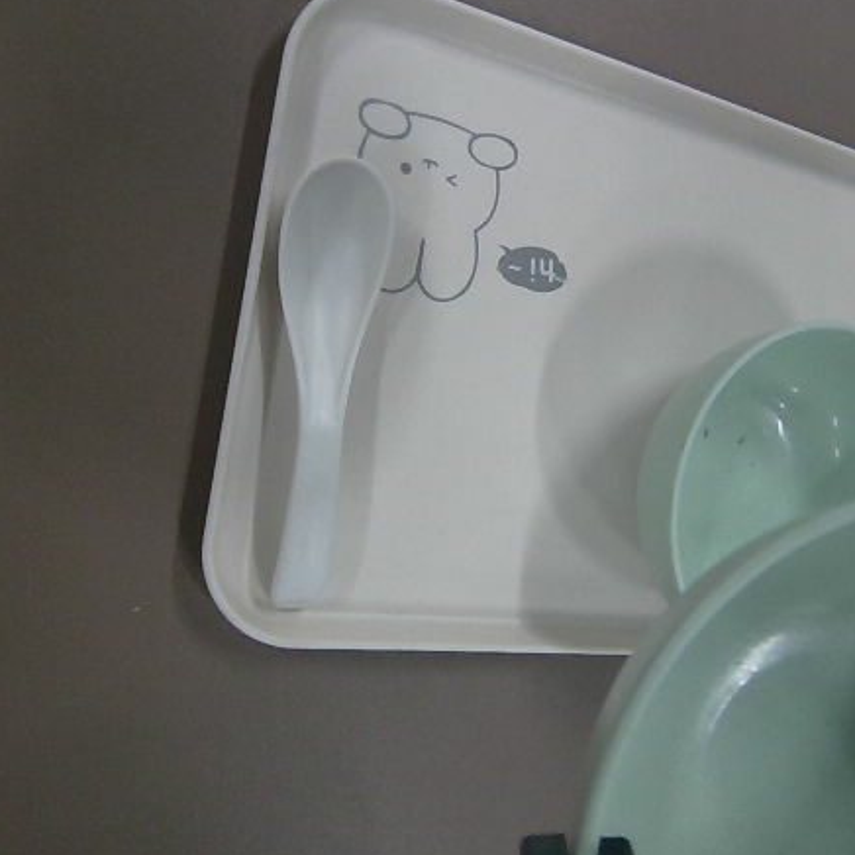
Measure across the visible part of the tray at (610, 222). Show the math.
Real size ≈ 22.2 cm
Edge pixels: (531, 650), (628, 68)
Size in the image = √((628 - 531)² + (650 - 68)²) = 590 px
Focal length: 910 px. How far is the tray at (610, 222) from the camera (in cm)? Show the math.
Depth = focal length × real size / size in the image = 910 × 22.2 / 590 = 34.2 cm
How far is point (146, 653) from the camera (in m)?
0.291
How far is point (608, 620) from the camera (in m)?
0.368
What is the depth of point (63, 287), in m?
0.272
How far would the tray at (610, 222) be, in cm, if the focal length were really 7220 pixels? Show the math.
Depth = focal length × real size / size in the image = 7220 × 22.2 / 590 = 271.7 cm
